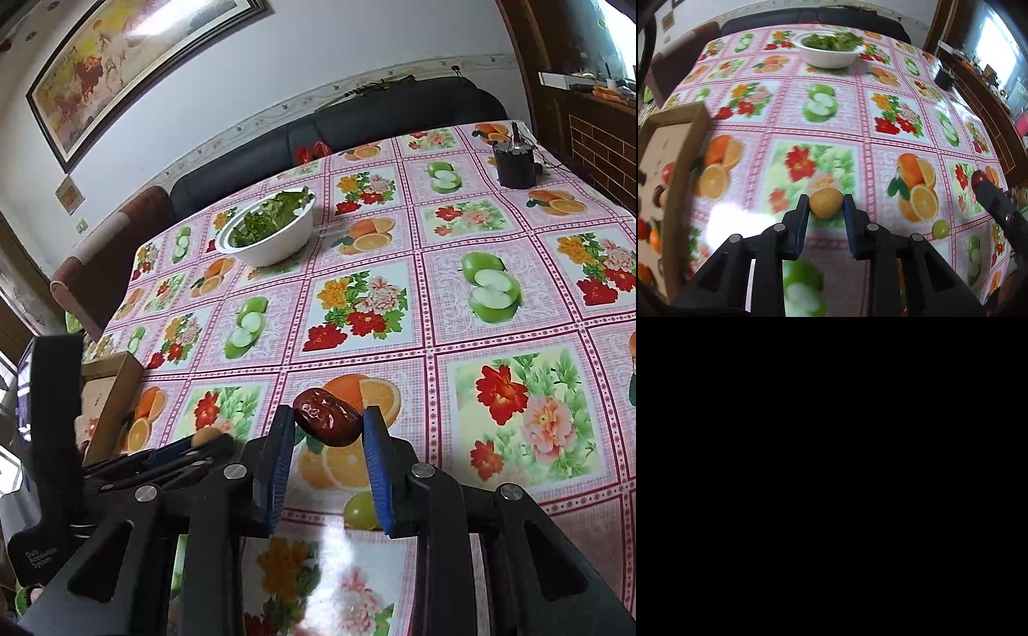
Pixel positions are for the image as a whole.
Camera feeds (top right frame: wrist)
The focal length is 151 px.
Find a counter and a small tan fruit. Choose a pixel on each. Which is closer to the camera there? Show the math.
Counter: pixel (882, 136), depth ≈ 18.6 cm
Small tan fruit: pixel (826, 203), depth ≈ 10.8 cm
Comparison: 10.8 < 18.6
Closer: small tan fruit
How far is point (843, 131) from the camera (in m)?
0.18
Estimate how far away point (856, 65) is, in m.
0.28
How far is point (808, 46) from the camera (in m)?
0.23
